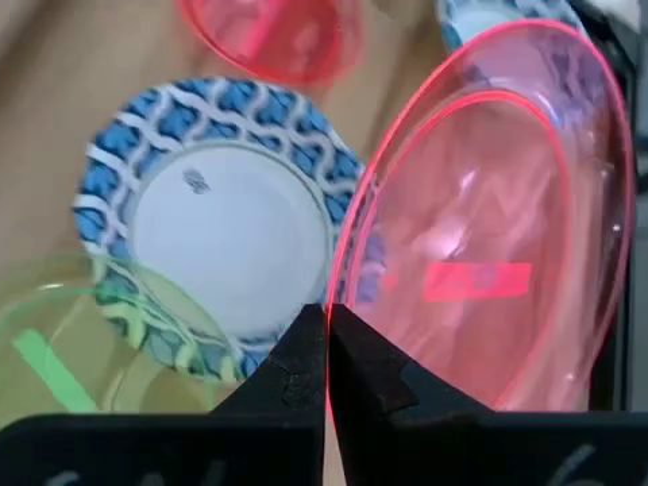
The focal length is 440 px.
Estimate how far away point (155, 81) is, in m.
0.303
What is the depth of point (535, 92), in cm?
14.0
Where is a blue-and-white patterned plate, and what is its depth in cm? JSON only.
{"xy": [226, 169], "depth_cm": 29.8}
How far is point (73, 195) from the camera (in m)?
0.262
